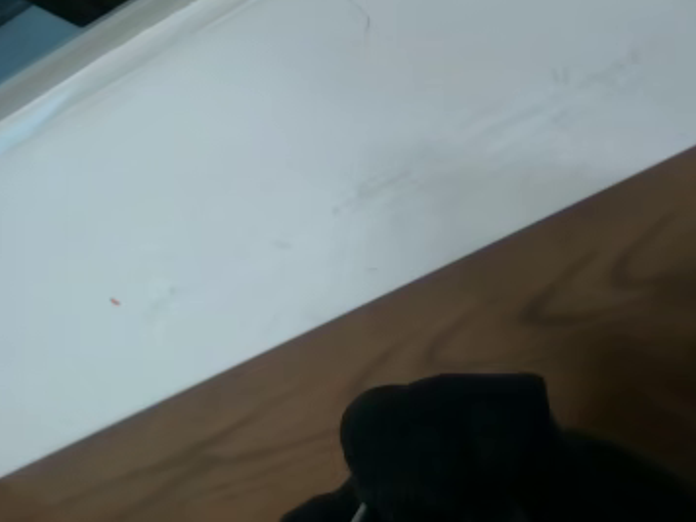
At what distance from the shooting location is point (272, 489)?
2.144 ft

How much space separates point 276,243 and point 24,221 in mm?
216

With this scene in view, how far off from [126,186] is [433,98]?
0.897ft

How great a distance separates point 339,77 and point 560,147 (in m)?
0.231

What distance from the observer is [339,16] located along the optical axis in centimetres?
47.8

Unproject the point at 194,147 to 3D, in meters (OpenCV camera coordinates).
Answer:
(-0.125, -0.094, 0.548)

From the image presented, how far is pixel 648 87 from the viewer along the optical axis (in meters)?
0.558

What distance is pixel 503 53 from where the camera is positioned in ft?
1.689

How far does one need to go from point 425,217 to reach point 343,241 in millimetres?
86

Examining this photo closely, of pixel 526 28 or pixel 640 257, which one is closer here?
pixel 526 28

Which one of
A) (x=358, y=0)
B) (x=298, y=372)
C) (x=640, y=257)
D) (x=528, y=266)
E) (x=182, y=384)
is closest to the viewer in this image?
(x=358, y=0)

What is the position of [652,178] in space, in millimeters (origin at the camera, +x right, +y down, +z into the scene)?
(316, -86, 625)

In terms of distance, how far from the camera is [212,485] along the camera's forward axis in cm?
69.6

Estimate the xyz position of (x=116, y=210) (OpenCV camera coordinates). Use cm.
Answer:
(-20.1, -4.5, 58.7)

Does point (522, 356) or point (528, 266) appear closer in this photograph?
point (522, 356)

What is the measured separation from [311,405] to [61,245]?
288 mm

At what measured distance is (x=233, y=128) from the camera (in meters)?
0.539

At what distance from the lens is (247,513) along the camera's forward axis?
65.4 cm

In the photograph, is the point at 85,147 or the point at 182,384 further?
the point at 182,384

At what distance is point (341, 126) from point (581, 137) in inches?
9.21

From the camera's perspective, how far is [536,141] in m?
0.588

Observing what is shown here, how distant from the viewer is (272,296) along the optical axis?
0.697 meters

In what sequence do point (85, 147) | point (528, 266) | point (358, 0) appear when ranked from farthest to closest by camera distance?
point (528, 266) → point (85, 147) → point (358, 0)
